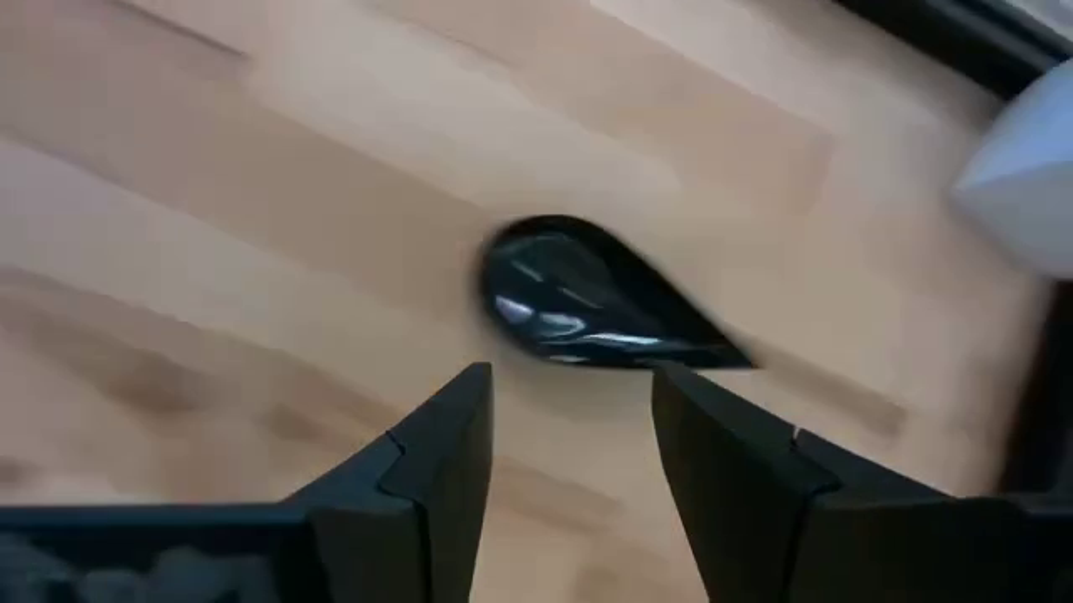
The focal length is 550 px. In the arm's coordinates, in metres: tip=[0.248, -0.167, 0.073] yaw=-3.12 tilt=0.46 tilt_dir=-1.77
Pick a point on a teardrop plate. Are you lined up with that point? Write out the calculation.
Teardrop plate: pixel (585, 314)
Where the gripper would land: (539, 371)
Error right in the image ≈ 0.014 m
Error up in the image ≈ 0.019 m
Image right, in the arm's axes = (cos(yaw), sin(yaw)) = (cos(-3.12), sin(-3.12)) = (-1.000, -0.022)
Image up, in the arm's axes = (-sin(yaw), cos(yaw)) = (0.022, -1.000)
Move = error right × image right + error up × image up = 0.014 × (-1.000, -0.022) + 0.019 × (0.022, -1.000) = (-0.014, -0.019) m
New position = tip + move = (0.248, -0.167) + (-0.014, -0.019) = (0.234, -0.186) m
Distance to move = √((-0.014)² + (-0.019)²) = 0.024 m
Lined up (within 0.02 m)? 0.024 ≥ 0.02, so no
